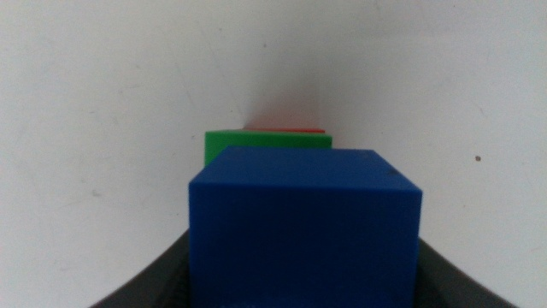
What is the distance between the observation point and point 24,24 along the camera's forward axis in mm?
247

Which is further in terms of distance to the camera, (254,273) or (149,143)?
(149,143)

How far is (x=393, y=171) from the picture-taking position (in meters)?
0.111

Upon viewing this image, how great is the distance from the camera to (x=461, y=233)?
0.810ft

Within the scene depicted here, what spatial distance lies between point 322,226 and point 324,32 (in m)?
0.179

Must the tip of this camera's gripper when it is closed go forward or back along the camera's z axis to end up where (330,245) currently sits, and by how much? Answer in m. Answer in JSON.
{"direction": "back", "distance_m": 0.025}

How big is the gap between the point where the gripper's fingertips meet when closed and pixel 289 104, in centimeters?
14.2

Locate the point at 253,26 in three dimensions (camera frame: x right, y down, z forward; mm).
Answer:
(-9, -82, 245)

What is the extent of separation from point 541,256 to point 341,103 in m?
0.161

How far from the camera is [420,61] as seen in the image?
0.243 meters

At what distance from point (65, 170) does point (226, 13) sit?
143mm

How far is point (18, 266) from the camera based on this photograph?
0.823 feet

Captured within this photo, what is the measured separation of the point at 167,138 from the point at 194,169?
1.04 inches

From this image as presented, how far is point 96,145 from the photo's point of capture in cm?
24.8

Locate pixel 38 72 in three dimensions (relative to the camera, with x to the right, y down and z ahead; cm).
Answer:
(-14.6, -5.3, 24.7)

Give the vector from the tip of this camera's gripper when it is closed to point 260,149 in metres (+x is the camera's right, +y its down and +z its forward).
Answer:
(-0.010, -0.035, 0.037)

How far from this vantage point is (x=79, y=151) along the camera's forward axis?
24.8 centimetres

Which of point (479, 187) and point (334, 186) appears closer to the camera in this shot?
point (334, 186)

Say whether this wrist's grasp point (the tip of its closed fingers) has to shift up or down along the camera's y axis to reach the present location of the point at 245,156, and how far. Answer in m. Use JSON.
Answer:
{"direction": "up", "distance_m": 0.032}

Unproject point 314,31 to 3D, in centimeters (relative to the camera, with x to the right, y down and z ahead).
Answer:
(2.9, -7.9, 24.4)

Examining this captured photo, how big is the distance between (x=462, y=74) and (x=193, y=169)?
18.0 cm

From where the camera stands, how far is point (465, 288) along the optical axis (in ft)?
0.265

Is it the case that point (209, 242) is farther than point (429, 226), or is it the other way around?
point (429, 226)

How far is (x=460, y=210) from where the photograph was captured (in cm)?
24.6
